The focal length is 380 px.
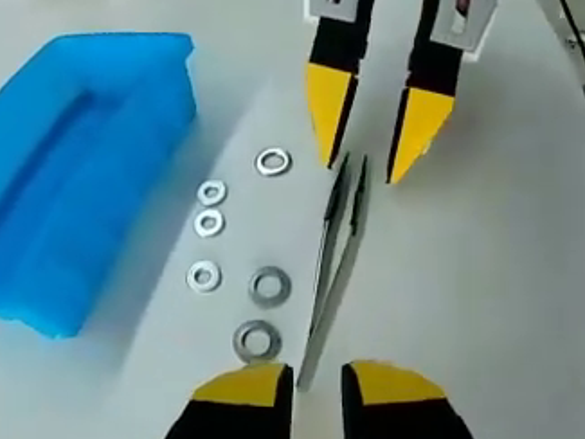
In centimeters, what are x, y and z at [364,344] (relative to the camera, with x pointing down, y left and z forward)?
(5.0, -2.8, 14.5)

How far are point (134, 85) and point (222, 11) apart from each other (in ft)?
0.45

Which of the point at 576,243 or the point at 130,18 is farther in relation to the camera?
the point at 130,18

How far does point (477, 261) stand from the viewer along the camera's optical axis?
0.529 feet

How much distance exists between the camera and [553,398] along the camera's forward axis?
0.399 feet

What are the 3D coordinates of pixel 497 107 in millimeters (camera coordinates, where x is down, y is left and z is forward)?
(-74, -137, 220)

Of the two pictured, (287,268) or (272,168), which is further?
(272,168)

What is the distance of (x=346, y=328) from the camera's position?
149 millimetres

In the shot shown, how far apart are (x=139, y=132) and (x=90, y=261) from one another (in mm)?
64

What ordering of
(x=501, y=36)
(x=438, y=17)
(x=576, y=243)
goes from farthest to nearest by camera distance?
1. (x=501, y=36)
2. (x=576, y=243)
3. (x=438, y=17)

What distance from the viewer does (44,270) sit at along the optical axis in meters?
0.12

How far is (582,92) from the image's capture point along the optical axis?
0.23m

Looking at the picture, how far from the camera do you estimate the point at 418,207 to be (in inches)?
7.05

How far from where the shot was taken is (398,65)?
0.25 metres

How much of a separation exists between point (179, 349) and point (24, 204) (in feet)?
0.45

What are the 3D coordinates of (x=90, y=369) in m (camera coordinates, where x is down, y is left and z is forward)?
(0.067, 0.088, 0.140)

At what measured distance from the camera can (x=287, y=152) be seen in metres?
0.20

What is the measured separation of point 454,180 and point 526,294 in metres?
0.07

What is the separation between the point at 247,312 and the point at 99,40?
18.5cm

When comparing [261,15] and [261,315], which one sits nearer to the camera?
[261,315]

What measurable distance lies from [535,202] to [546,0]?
2.93 meters

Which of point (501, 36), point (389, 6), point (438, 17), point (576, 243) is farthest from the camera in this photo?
point (389, 6)

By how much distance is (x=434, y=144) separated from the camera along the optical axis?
0.20 metres
